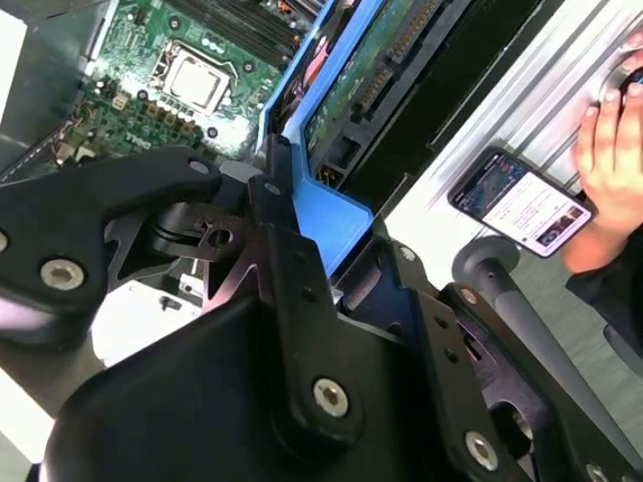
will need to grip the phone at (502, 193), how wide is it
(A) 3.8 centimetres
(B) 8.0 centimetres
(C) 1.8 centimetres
B
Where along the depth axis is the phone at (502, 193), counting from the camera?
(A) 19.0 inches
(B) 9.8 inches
A
